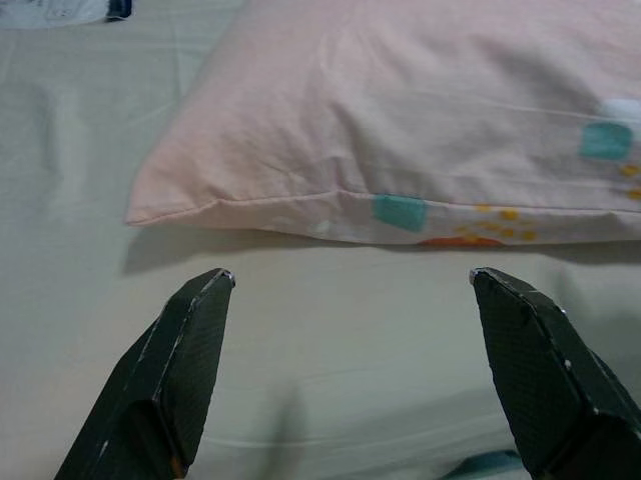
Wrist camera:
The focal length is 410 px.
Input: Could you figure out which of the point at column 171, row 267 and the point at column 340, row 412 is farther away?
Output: the point at column 171, row 267
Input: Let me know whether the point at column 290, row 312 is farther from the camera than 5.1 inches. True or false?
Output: true
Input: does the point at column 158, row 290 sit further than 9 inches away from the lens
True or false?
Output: true
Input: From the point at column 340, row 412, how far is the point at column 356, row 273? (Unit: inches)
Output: ~3.6 inches
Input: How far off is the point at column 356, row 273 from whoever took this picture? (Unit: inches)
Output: ~11.4 inches
